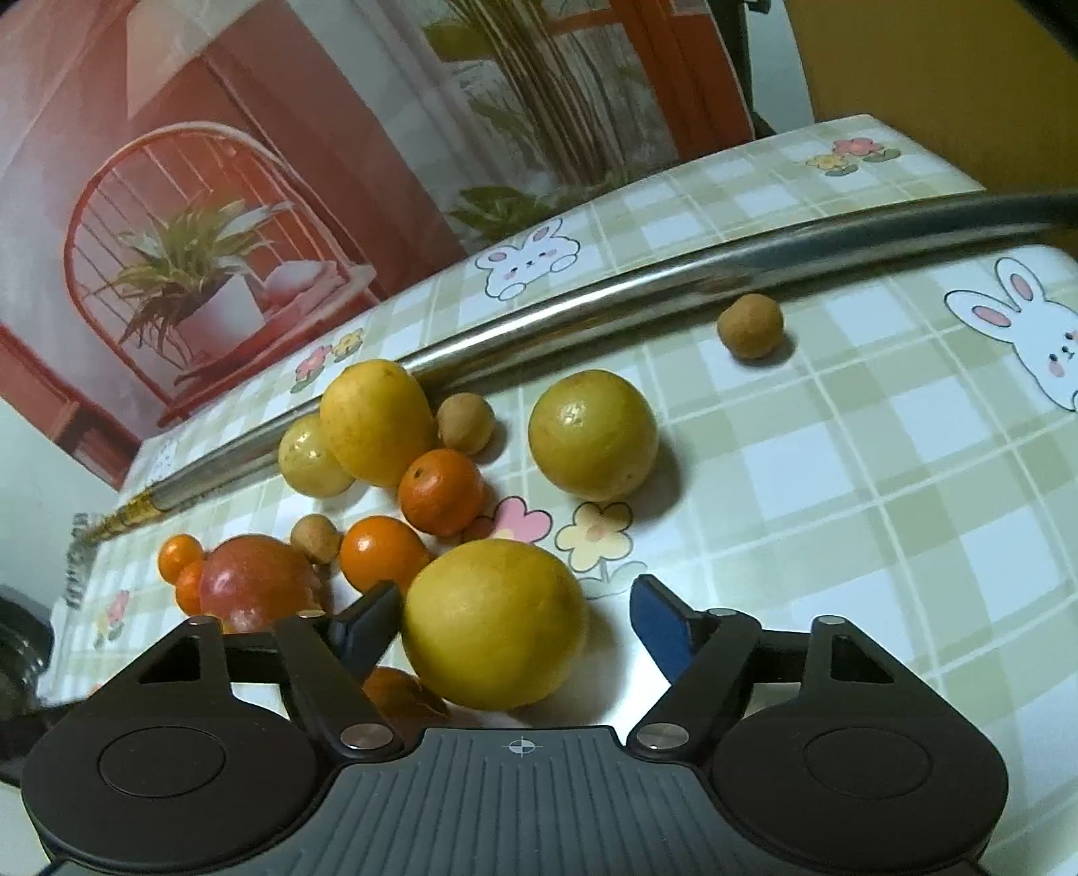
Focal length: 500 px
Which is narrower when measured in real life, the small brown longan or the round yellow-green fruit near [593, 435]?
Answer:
The small brown longan
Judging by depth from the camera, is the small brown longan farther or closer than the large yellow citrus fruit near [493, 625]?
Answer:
Farther
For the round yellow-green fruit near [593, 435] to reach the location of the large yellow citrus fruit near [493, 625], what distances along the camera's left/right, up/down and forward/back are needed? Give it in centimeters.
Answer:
Left 3 cm; down 5 cm; back 5 cm
